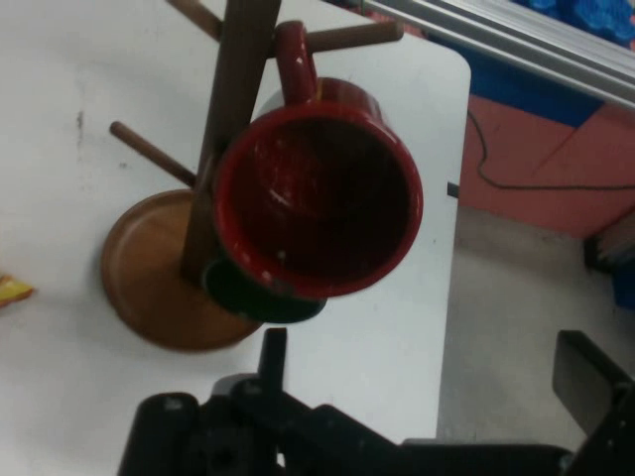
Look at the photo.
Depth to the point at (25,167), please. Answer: 520 mm.
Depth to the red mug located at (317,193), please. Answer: 375 mm.
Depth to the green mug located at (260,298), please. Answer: 438 mm.
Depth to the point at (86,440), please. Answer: 434 mm.
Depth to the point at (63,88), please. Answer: 568 mm.
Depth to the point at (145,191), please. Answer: 541 mm.
